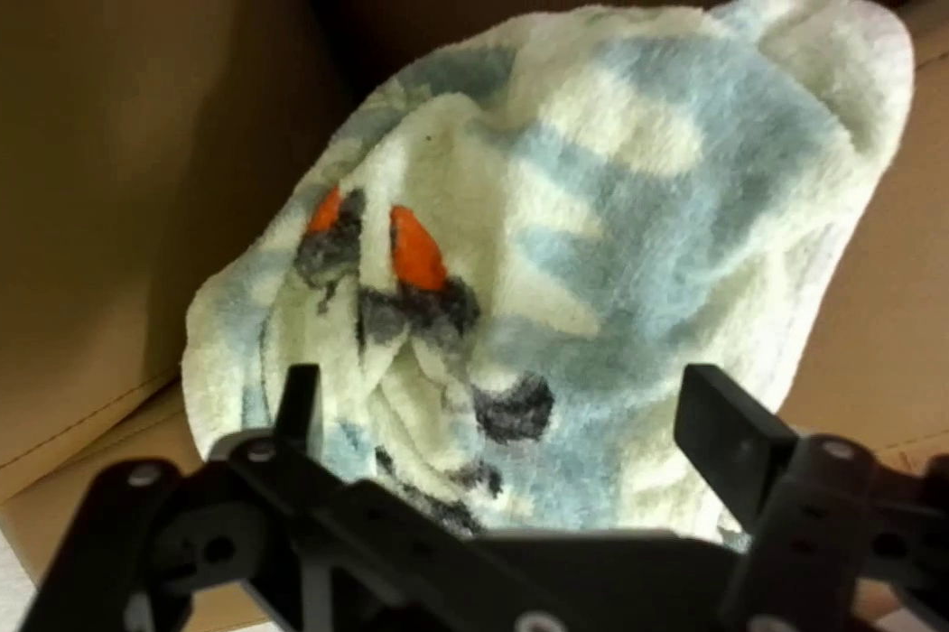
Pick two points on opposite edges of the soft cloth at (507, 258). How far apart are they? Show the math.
True size ≈ 16.3 cm
Opposite edges: (249, 246), (833, 275)
Size in the image = sqrt((833 - 249)^2 + (275 - 246)^2) = 585 px
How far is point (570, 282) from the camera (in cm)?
17.8
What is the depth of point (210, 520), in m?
0.111
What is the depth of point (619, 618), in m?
0.082
